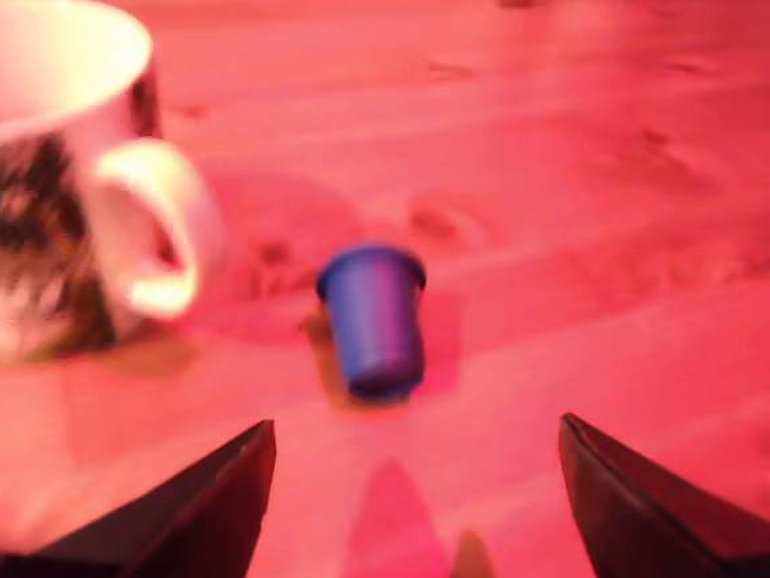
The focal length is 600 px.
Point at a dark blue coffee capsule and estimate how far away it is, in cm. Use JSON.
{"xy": [375, 317], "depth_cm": 17.5}
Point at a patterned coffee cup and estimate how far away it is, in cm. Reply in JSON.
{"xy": [55, 176], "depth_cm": 14.4}
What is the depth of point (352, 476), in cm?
16.7
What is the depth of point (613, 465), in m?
0.10
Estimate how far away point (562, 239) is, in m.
0.25
